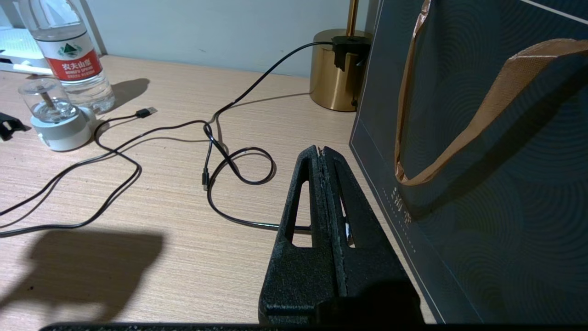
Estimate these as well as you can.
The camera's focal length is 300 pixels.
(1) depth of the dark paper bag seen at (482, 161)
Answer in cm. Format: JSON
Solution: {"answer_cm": 19.7}
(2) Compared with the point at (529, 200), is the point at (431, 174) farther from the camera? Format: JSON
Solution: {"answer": true}
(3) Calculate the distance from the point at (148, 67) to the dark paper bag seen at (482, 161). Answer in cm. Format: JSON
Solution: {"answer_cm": 61.1}
